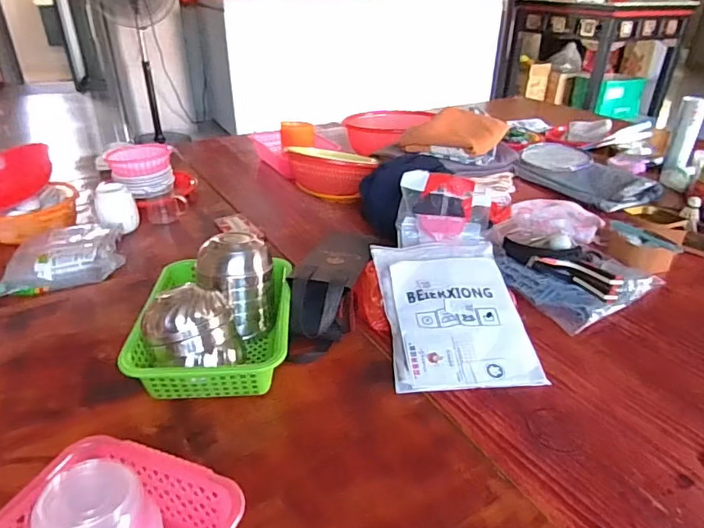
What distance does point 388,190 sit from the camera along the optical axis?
3.653 ft

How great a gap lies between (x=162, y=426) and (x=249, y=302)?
226mm

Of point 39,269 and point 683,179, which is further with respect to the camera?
point 683,179

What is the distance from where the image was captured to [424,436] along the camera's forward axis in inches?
25.50

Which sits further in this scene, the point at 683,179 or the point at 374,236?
the point at 683,179

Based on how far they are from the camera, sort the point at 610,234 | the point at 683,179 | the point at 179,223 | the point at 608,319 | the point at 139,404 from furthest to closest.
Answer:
the point at 683,179
the point at 179,223
the point at 610,234
the point at 608,319
the point at 139,404

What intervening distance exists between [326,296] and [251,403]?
0.641 feet

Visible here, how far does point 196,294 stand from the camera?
0.708 m

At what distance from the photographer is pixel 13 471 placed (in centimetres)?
60.2

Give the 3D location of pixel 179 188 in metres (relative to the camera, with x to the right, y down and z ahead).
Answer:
(-0.472, -0.206, 1.364)

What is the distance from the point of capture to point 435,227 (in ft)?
3.158

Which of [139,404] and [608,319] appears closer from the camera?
[139,404]

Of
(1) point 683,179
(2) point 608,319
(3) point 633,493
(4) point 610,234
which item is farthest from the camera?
(1) point 683,179

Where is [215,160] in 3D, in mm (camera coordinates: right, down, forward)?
(-455, -347, 1662)

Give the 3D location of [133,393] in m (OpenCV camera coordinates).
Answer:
(-0.316, 0.187, 0.718)

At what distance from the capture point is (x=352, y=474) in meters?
0.595

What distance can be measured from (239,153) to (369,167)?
2.089ft

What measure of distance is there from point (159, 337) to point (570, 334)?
2.151 feet

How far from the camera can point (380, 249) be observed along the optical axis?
3.094ft

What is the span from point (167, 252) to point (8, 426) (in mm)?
539

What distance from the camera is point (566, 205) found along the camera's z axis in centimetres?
120.8

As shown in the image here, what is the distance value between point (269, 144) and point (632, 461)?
1302 mm

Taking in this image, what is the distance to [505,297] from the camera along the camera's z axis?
836 mm
